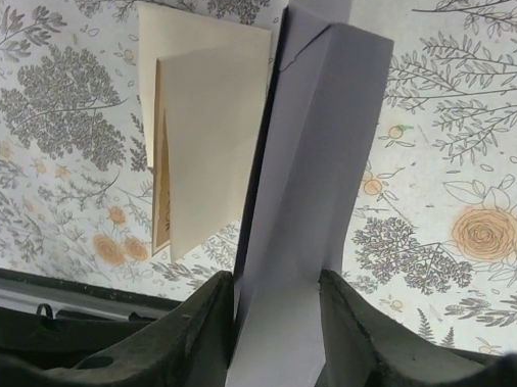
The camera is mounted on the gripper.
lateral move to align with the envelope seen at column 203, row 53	Left: 0.037 m.
